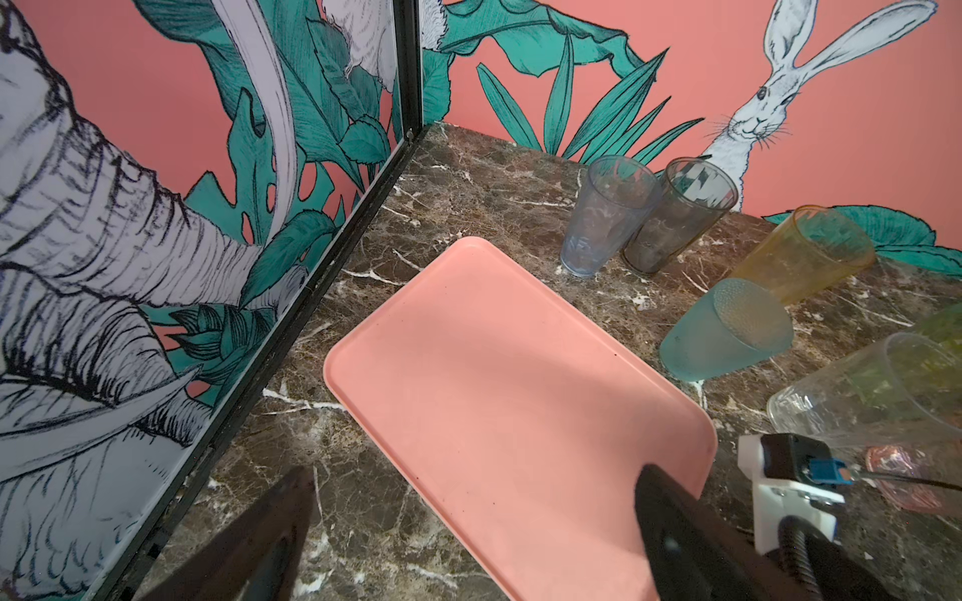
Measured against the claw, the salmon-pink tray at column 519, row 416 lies right.
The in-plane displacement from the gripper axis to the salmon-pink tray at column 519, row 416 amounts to 5.7 centimetres to the right and 19.7 centimetres down.
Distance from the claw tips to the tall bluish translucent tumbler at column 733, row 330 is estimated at 34.3 centimetres.
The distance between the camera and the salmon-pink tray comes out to 37.4 centimetres.
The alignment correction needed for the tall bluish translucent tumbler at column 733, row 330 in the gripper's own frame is 25.6 centimetres to the right and 9.0 centimetres down.
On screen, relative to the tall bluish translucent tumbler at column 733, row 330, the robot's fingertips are lower.
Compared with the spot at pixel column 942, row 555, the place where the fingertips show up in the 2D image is higher.
